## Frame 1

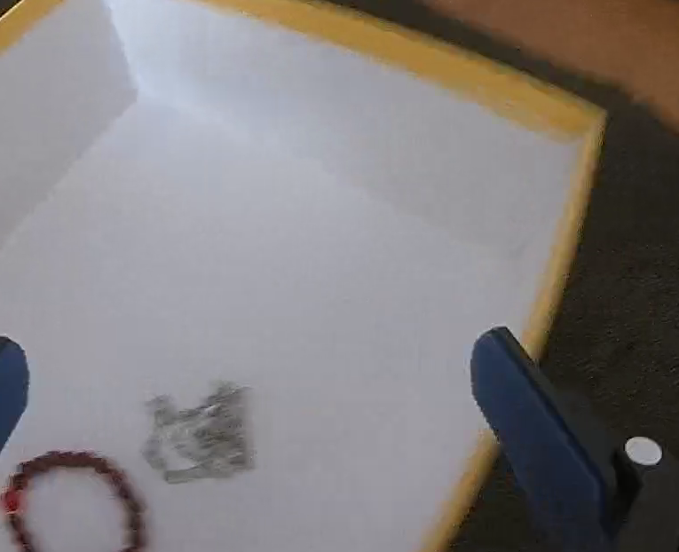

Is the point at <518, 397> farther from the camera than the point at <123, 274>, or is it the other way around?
The point at <123, 274>.
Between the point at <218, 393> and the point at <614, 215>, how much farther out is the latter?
Approximately 5 cm.
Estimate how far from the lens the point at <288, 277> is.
Approximately 25 cm.
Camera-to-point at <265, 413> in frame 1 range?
Approximately 23 cm.
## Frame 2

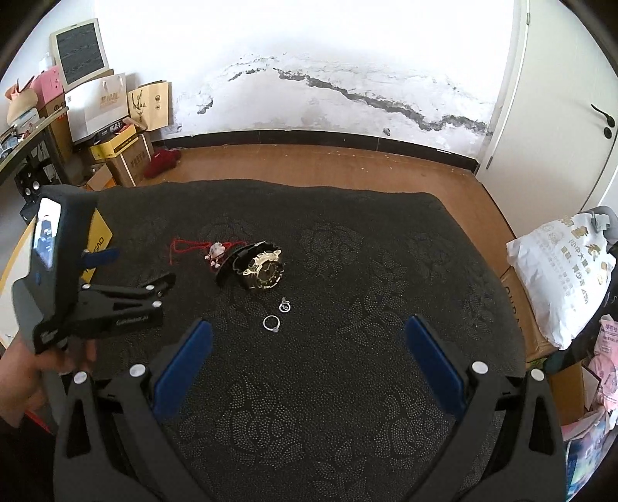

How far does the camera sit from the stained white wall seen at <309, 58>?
Approximately 103 cm.
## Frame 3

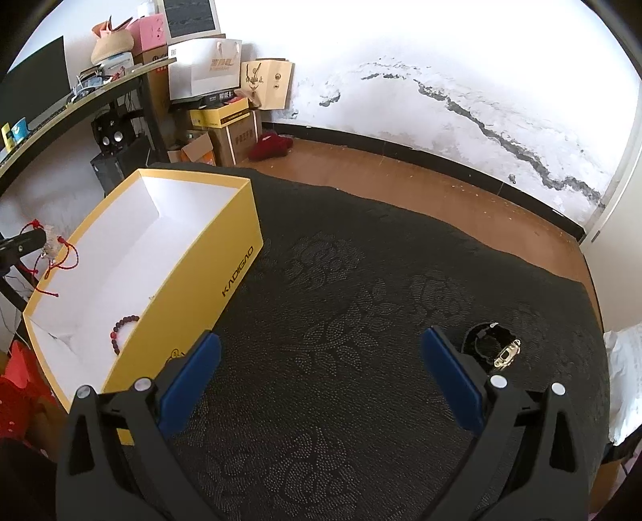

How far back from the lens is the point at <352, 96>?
Approximately 121 cm.
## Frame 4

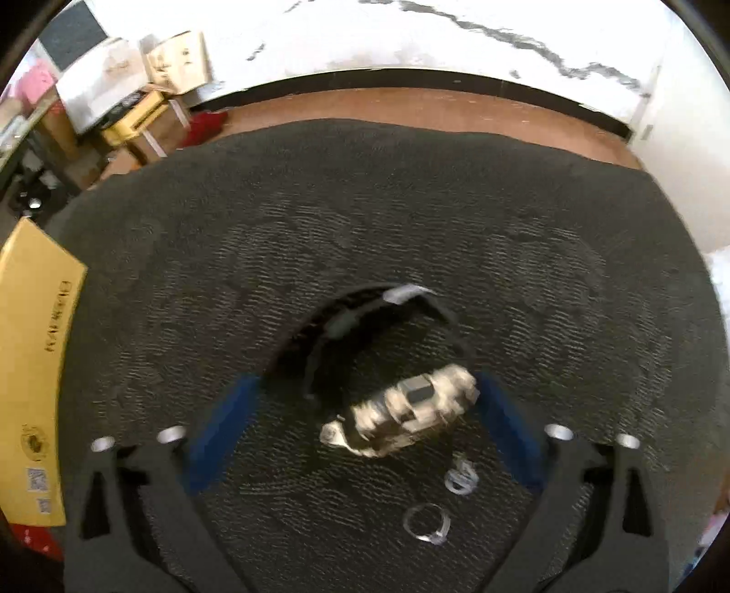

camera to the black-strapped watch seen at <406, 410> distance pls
Approximately 7 cm.
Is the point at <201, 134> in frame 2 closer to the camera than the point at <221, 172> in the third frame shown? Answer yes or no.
No.
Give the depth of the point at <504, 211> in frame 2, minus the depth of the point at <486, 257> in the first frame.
86 cm.
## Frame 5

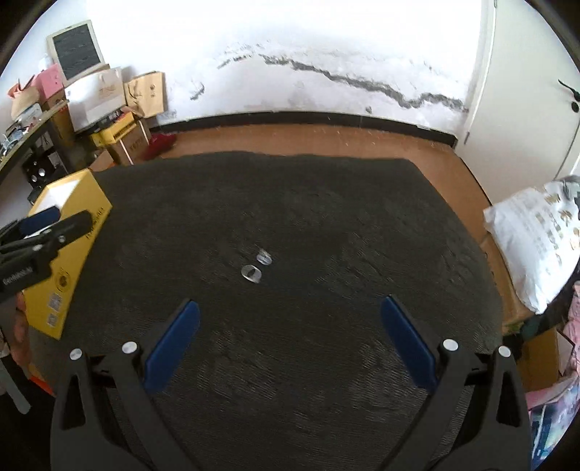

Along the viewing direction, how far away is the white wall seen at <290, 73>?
Approximately 115 cm.
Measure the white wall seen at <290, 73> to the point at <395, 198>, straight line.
Approximately 129 cm.
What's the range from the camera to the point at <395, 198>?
Approximately 34 cm.
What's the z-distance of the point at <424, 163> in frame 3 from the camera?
Approximately 134 cm.
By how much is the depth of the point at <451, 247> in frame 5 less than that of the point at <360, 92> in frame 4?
76 cm.
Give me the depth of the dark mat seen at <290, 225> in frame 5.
Approximately 31 cm.
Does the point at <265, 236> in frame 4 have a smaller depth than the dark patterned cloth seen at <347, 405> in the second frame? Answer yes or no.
Yes.
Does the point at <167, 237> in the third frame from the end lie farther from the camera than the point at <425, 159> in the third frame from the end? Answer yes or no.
No.
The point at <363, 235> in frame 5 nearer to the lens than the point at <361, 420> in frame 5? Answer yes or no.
No.
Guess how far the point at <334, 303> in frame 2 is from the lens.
Approximately 28 cm.
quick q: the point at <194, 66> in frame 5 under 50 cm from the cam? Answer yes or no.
No.
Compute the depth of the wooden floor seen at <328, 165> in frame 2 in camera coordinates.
Approximately 132 cm.
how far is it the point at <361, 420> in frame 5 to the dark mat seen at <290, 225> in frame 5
Approximately 26 cm.
